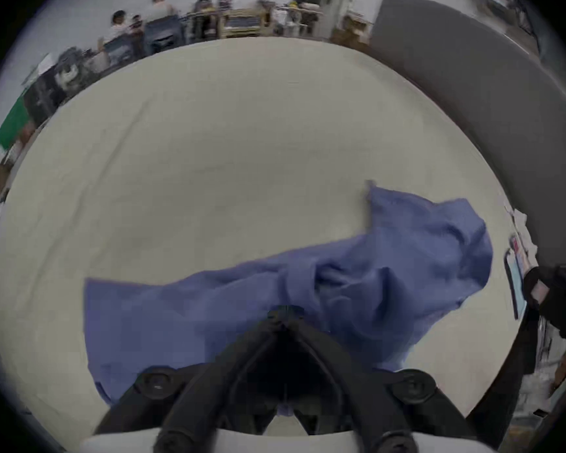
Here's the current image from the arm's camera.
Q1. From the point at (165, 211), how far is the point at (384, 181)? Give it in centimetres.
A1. 26.5 cm

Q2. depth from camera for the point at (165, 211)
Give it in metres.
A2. 0.169 m

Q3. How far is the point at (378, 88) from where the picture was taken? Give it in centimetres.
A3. 39.2 cm

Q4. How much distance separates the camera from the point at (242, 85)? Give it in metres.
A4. 0.299 m

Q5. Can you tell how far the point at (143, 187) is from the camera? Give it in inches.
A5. 7.0 in

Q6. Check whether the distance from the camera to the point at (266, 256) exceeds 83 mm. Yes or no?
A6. yes

